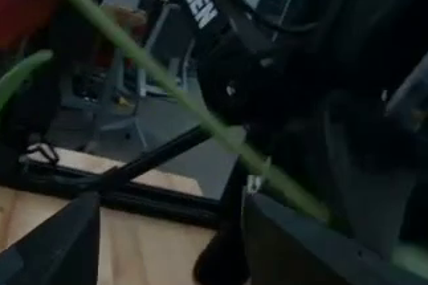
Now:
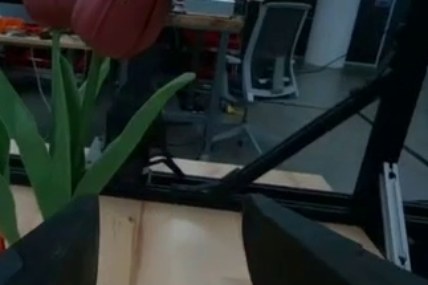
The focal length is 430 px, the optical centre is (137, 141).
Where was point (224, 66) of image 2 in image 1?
[122, 58]
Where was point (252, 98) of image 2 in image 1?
[144, 94]
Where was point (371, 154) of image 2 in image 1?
[240, 165]
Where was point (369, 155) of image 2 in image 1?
[238, 166]
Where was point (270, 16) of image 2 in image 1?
[171, 17]
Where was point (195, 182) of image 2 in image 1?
[74, 175]
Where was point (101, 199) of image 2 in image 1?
out of view
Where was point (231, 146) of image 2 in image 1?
[118, 137]
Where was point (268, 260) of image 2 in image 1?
on the gripper
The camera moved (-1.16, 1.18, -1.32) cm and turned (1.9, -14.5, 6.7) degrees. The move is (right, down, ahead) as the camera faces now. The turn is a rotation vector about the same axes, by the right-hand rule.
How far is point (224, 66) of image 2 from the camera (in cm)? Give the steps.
In image 1: (122, 58)
Lens distortion: small
Without the rotation = (122, 58) rotated by (-1.9, 14.5, -6.7) degrees = (223, 67)
Shift in x = 223 − 224 = -1 px, too small to triangulate
Depth ≈ 303.5 cm
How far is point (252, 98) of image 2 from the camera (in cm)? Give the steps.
In image 1: (144, 94)
Lens distortion: small
Without the rotation = (144, 94) rotated by (-1.9, 14.5, -6.7) degrees = (250, 100)
Shift in x = 250 − 252 = -2 px, too small to triangulate
Depth ≈ 302.9 cm
